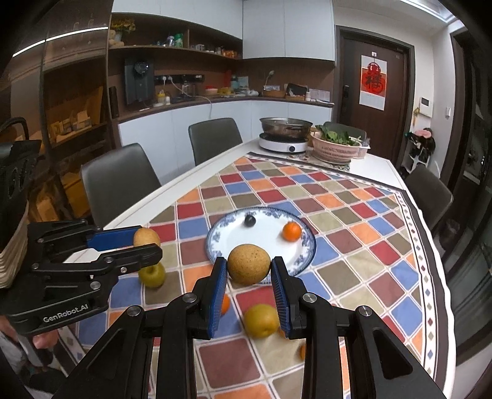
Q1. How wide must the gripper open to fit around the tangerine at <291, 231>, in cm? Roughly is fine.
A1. Approximately 4 cm.

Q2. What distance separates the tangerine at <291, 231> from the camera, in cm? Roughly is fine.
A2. Approximately 37 cm.

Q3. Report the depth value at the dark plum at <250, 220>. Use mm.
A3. Approximately 409 mm.

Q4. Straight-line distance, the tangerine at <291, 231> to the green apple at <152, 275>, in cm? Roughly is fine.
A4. Approximately 27 cm.

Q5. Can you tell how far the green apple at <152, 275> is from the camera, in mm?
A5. Approximately 263 mm.

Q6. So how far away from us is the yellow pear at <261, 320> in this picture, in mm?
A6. Approximately 205 mm.

